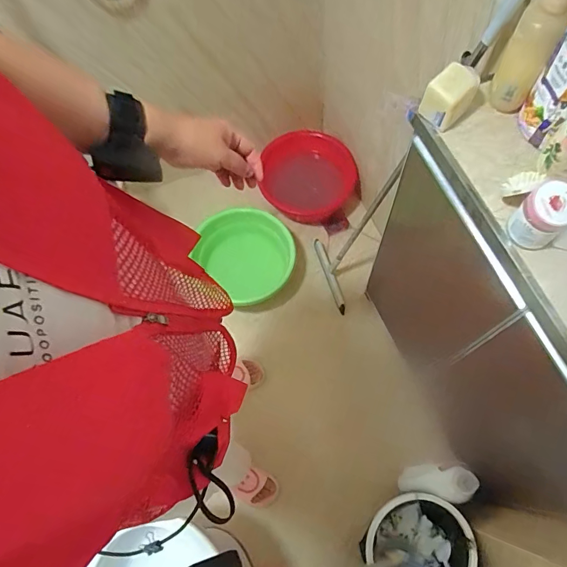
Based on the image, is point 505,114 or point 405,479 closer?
point 505,114

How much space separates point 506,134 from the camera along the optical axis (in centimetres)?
68.9

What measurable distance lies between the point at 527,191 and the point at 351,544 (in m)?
1.079

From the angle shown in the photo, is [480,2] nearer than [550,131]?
No

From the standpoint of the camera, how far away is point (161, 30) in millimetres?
1280

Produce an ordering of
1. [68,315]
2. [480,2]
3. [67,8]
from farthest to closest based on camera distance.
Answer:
[67,8] > [480,2] > [68,315]

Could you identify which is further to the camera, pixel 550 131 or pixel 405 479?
pixel 405 479

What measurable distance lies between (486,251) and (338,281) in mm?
841

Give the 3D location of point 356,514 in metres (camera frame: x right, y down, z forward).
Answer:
(0.246, 0.765, 1.155)

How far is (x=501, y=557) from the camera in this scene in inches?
30.64

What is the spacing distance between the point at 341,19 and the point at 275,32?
8.15 inches

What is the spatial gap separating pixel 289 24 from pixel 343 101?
280mm

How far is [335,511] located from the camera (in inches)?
46.37

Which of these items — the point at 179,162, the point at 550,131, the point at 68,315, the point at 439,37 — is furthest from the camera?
the point at 439,37

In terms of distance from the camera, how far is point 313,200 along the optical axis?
157.3cm

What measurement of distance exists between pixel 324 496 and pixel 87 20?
152.5 cm

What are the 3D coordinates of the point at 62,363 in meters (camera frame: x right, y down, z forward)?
(-0.115, 0.046, 0.220)

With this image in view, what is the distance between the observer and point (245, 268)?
1.403 m

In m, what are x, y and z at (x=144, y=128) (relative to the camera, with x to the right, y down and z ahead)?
(-0.156, -0.173, 0.528)

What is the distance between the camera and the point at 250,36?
1385mm

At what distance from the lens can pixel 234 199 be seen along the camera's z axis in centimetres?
166.6

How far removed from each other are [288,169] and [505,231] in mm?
1106

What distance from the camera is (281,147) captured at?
1635 millimetres
